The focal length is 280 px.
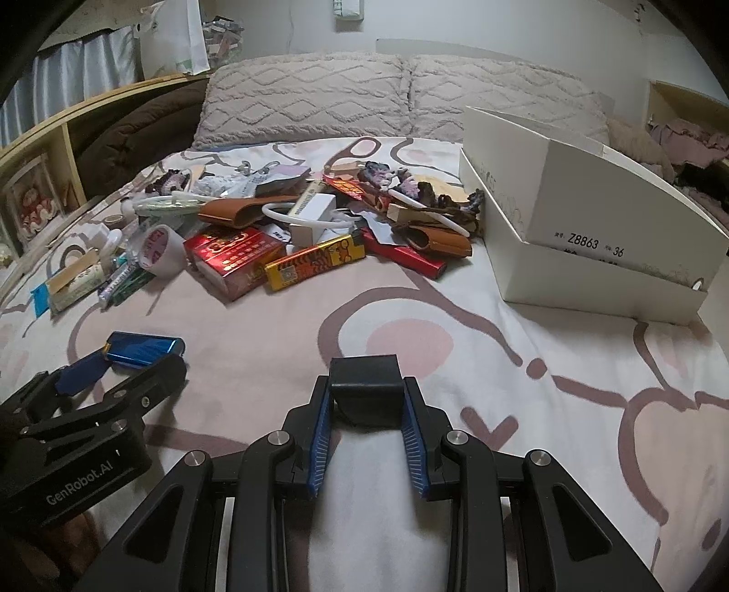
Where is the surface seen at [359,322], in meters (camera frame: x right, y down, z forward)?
(-0.004, 0.005, 0.163)

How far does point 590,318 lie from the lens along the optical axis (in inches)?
6.54

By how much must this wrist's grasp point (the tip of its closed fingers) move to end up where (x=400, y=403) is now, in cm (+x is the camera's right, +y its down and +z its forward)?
(1.2, -0.2, -2.3)

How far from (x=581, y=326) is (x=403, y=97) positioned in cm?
78.2

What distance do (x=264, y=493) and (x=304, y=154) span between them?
1.788 ft

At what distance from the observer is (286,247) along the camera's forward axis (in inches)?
8.65

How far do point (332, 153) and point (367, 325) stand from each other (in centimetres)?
41.6

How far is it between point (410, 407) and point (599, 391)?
12.0 centimetres

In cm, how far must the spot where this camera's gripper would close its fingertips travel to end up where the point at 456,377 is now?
4.3

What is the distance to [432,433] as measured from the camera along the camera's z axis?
0.265 feet

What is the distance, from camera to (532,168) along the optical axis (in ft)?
0.439

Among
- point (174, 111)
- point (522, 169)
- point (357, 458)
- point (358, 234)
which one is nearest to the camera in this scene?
point (357, 458)

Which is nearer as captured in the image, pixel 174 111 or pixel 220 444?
pixel 220 444

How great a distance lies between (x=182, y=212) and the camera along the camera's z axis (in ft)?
0.688

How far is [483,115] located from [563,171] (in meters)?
0.171

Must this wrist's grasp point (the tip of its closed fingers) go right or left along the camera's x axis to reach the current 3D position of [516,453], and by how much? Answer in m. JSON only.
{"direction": "right", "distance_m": 0.063}

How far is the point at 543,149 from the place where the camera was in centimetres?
11.5

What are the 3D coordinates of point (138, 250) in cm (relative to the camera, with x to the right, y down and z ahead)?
(-23.1, -6.4, 21.1)

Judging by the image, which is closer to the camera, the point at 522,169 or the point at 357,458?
the point at 357,458

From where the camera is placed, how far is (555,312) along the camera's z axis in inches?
6.80

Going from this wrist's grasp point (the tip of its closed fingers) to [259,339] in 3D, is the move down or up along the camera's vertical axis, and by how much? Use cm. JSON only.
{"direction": "up", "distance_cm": 2.2}

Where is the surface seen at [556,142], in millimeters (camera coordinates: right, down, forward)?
(103, -93, 106)

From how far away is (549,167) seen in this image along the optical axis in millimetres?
118

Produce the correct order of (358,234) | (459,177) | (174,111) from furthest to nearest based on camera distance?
1. (174,111)
2. (459,177)
3. (358,234)

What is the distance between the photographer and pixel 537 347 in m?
0.145

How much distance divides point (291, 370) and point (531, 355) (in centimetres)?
13.2

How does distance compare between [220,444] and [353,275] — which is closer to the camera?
[220,444]
